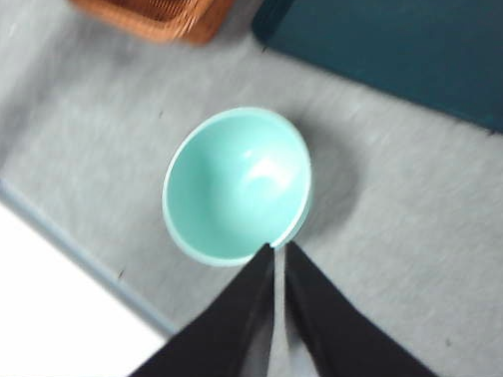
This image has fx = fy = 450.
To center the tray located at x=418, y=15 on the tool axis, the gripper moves 12.0 cm right and 3.9 cm up.
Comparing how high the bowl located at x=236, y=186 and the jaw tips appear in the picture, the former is higher.
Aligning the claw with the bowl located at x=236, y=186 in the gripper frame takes 3.6 cm left and 9.9 cm down.
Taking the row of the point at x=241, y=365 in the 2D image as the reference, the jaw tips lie above it.
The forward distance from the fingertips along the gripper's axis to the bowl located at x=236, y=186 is 24.8 cm.
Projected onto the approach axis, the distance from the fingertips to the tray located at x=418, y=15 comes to 29.5 cm.
